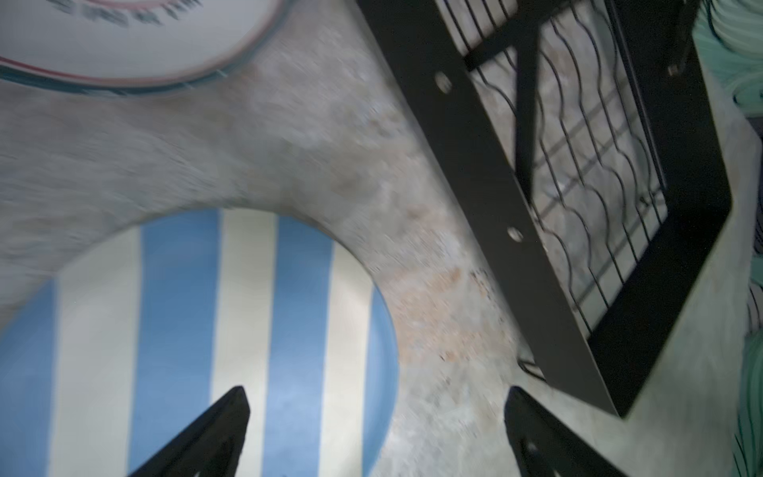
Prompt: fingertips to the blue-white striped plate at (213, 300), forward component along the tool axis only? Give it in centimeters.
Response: 6.4 cm

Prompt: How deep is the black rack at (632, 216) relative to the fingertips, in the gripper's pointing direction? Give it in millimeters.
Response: 234 mm

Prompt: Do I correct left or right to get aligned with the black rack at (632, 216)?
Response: Right

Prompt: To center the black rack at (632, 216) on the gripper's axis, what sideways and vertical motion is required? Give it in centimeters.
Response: 30.8 cm right, then 2.6 cm down

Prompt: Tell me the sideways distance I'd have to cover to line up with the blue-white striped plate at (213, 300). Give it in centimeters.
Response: 9.2 cm left

